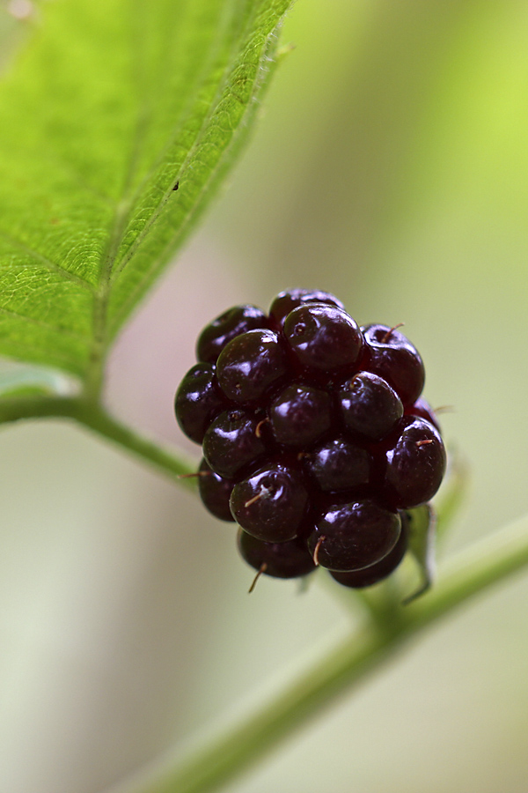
<question>how far the blackberry at pixel (x=312, y=437) from pixel (x=24, y=404)
In inches, please.</question>
<answer>~0.8 in</answer>
<question>Distance of pixel (x=370, y=515) relative to pixel (x=255, y=444) (inches)?</question>
<answer>~0.3 in</answer>
<question>Need depth of the blackberry at pixel (x=312, y=437) from the camera. In inches, please.</question>
<answer>~2.0 in</answer>
<question>How far does the camera sit from pixel (x=370, y=515) (inches)?</question>
<answer>~2.0 in</answer>
<question>nearer the camera? pixel (x=103, y=3) or pixel (x=24, y=404)</question>
<answer>Pixel (x=103, y=3)</answer>
<question>Distance of pixel (x=255, y=444) from the lens (inches)?</question>
<answer>~2.0 in</answer>
